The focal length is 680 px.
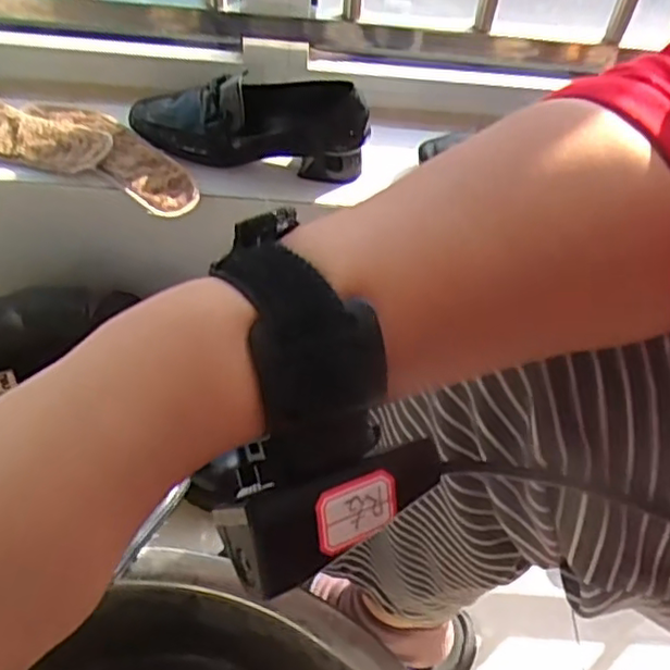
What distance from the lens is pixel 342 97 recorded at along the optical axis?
694 mm

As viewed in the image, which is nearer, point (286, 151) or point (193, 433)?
point (193, 433)

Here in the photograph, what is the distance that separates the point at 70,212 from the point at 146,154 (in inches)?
4.15

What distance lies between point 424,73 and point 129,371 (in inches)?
27.63

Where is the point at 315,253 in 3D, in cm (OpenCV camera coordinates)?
(-0.5, -2.3, 18.9)

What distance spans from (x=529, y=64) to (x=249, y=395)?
28.12 inches

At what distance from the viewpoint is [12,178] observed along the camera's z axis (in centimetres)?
70.8

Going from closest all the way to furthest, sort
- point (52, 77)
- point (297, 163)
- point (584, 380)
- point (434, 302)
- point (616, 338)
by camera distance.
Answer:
1. point (434, 302)
2. point (616, 338)
3. point (584, 380)
4. point (297, 163)
5. point (52, 77)

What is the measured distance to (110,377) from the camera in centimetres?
16.7

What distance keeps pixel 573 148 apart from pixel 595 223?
0.03m

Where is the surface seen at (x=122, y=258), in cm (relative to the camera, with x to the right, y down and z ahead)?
(-24.6, -8.9, 78.4)

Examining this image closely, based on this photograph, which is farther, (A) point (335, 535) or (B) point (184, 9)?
(B) point (184, 9)

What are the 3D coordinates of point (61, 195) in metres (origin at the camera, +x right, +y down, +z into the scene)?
(-0.289, -0.148, 0.718)

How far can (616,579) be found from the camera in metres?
0.31

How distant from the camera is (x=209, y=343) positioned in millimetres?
171

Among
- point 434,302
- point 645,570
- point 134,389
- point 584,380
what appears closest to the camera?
point 134,389

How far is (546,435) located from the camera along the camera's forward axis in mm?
273

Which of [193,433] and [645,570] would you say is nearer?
[193,433]

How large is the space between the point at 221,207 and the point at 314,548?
560 mm

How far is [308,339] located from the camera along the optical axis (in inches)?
6.93

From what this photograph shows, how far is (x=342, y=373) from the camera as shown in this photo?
181mm

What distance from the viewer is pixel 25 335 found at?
2.318ft

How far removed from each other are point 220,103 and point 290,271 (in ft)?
1.90
